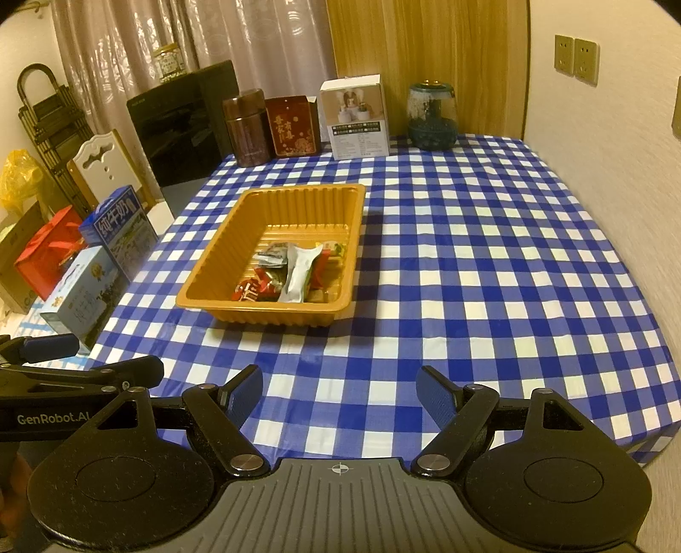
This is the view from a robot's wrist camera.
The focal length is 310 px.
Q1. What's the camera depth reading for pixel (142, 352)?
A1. 386 millimeters.

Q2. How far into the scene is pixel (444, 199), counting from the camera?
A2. 547 millimeters.

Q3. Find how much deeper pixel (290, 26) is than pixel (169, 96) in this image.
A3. 383 millimeters.

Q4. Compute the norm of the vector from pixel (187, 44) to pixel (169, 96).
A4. 838 millimeters.

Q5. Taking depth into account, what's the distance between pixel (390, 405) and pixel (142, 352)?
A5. 343 millimeters.

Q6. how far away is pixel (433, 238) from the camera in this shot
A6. 475 millimeters.

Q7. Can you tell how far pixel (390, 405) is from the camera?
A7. 303 millimeters.

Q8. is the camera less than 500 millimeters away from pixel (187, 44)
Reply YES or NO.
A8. NO.

